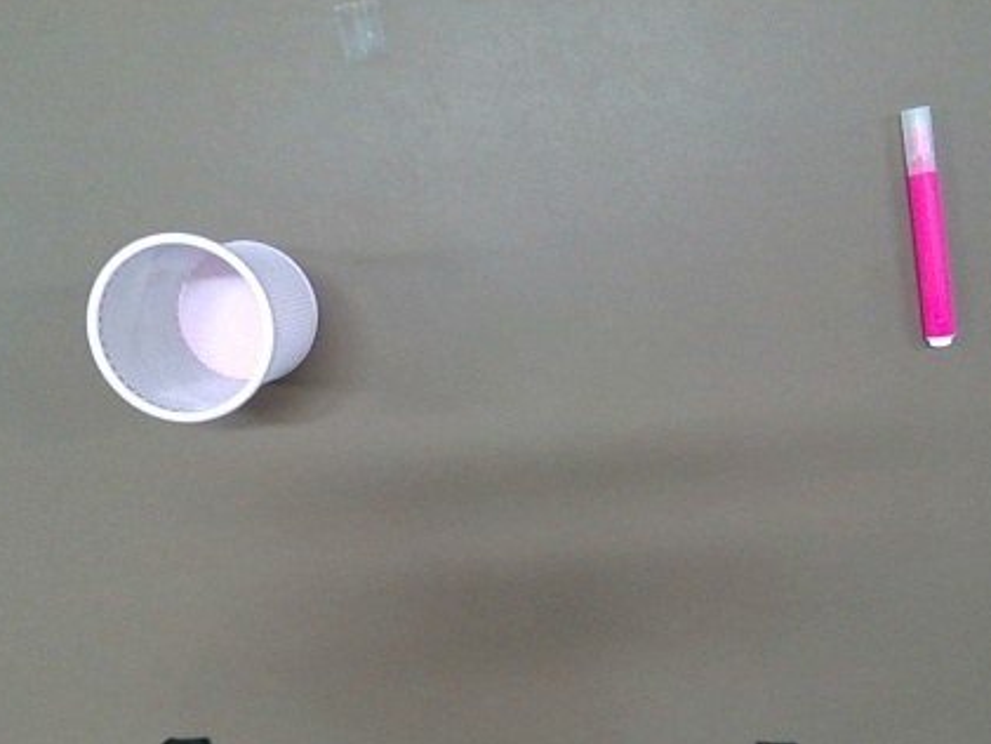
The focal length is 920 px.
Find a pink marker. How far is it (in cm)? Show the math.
Location: (930, 255)
Endpoints: (916, 110), (942, 346)
Apparent span = √((942 - 916)² + (346 - 110)²) = 237 px
Real span ≈ 13.0 cm
Depth = focal length × real span / apparent span = 920 × 13.0 / 237 = 50.5 cm
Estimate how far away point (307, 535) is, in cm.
55.1
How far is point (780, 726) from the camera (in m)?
0.57
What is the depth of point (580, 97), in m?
0.50
